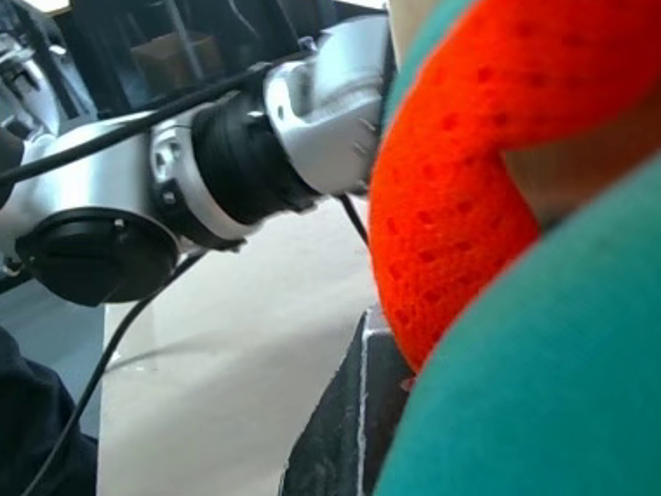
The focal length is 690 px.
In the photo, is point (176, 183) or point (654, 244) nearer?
point (654, 244)

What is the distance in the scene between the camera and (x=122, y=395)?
403mm

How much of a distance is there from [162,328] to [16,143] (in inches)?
6.50

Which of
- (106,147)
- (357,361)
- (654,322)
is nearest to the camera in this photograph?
(654,322)

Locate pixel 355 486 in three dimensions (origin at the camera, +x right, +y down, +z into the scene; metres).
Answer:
(0.002, 0.022, 0.065)

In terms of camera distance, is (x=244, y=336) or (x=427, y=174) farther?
(x=244, y=336)

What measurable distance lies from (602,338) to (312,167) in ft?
0.777

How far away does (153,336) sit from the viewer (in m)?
0.440

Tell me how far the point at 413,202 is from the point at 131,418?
35.8cm

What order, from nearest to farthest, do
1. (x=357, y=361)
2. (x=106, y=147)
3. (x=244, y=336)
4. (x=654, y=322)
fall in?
1. (x=654, y=322)
2. (x=357, y=361)
3. (x=106, y=147)
4. (x=244, y=336)

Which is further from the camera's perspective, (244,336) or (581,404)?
(244,336)

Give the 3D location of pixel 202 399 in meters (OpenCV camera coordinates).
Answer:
(-0.069, 0.082, 0.381)

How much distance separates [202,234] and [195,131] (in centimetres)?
4.5

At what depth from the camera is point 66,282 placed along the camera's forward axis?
0.307 meters

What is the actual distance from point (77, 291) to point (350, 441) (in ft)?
0.887

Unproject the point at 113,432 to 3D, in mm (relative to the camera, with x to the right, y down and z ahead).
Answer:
(-116, 99, 381)

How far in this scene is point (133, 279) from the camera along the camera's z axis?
312mm

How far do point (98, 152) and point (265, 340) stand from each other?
0.153 m

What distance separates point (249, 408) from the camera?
1.187ft

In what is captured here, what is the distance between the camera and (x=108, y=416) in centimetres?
39.3

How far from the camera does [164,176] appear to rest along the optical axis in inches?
11.76

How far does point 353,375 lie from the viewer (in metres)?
0.070

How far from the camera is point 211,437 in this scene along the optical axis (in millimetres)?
355
